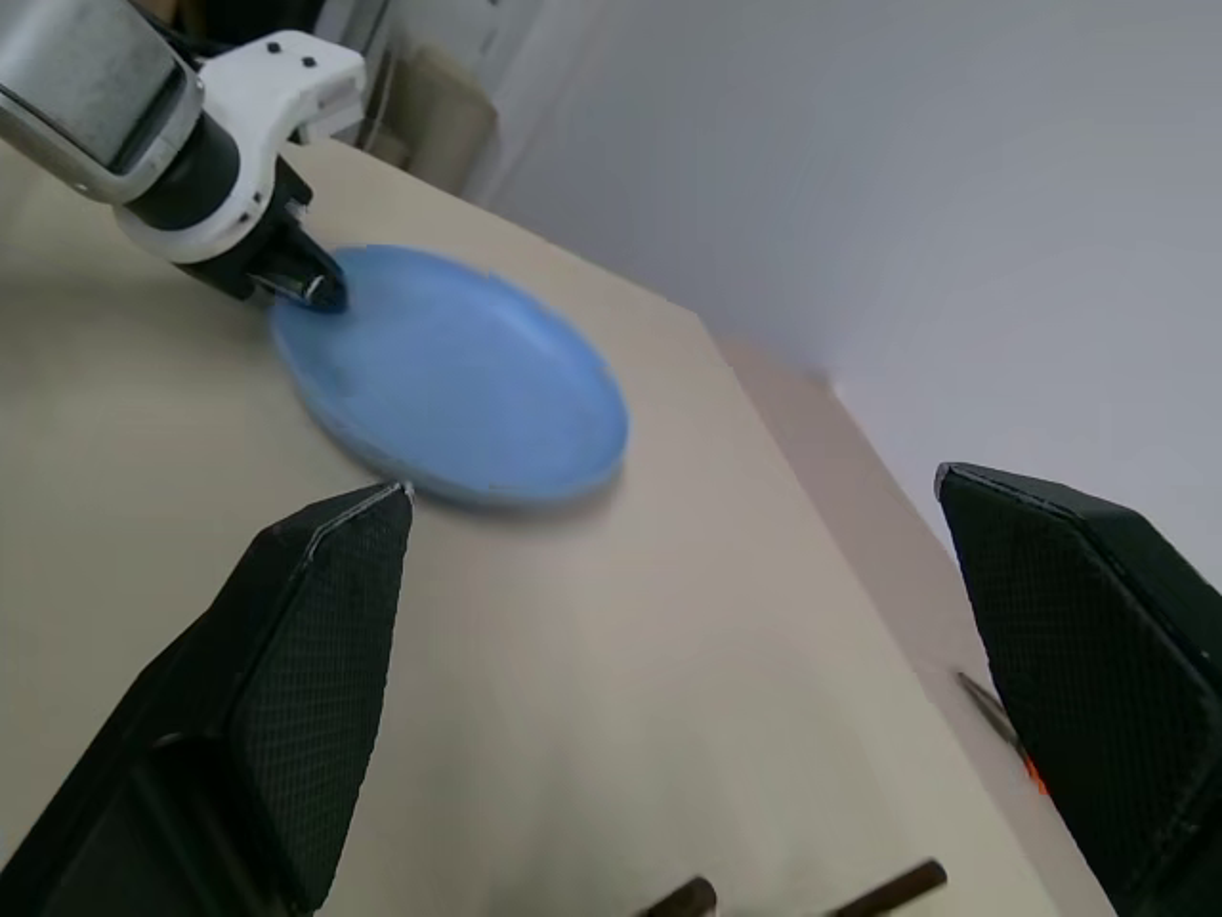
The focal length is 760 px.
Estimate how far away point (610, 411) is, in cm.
46.9
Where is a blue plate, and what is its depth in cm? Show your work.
Position in the image: (451, 383)
Endpoints: (273, 309), (624, 449)
Apparent size = sqrt((624 - 273)**2 + (449 - 309)**2) = 378 px
Actual size ~ 19.9 cm
Depth = focal length * actual size / apparent size = 760 * 19.9 / 378 = 40.0 cm
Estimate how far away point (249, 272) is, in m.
0.33
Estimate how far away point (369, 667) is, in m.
0.08
